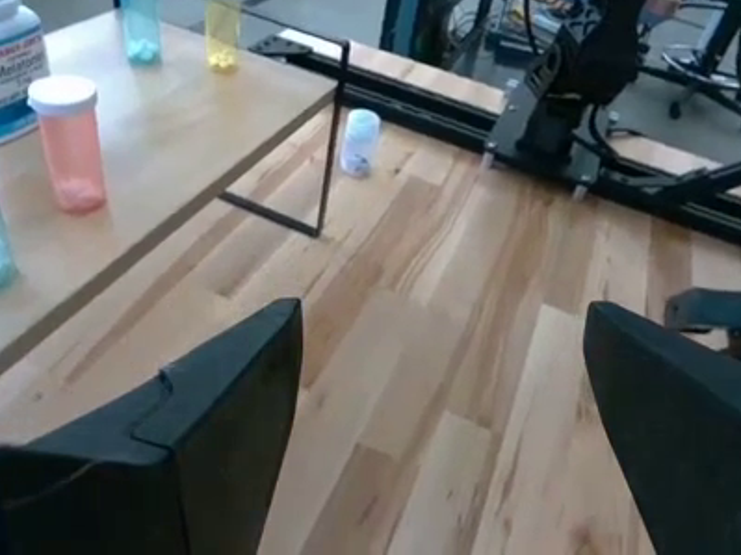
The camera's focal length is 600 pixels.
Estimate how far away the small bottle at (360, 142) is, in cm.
61.8
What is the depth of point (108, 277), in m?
0.269
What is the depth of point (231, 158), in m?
0.349
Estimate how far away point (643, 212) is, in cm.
65.7
